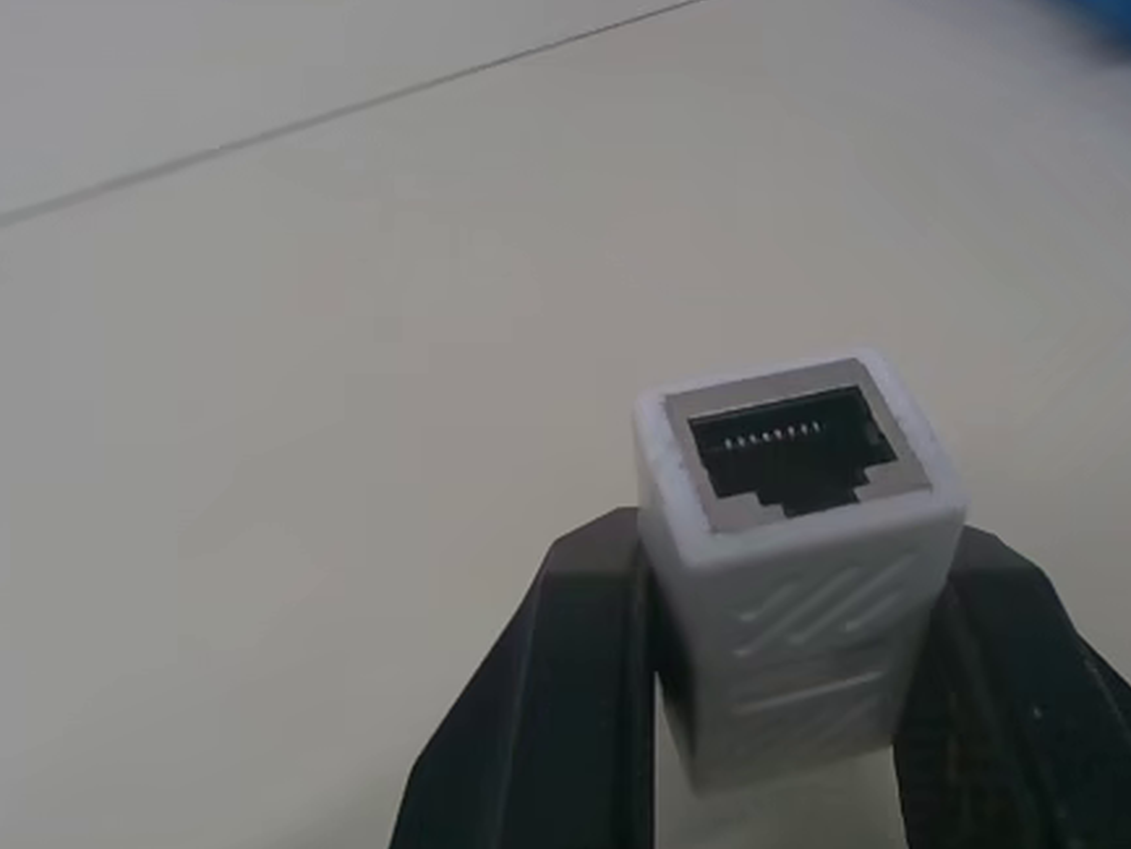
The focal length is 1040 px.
Operator: Along its longest axis, how long is the white coupler at <803, 544>? Tell me briefly.
Robot: Probably 0.033 m.
Operator: I need the width of the white coupler at <803, 544>. Answer in a sentence.
Robot: That'd be about 0.021 m.
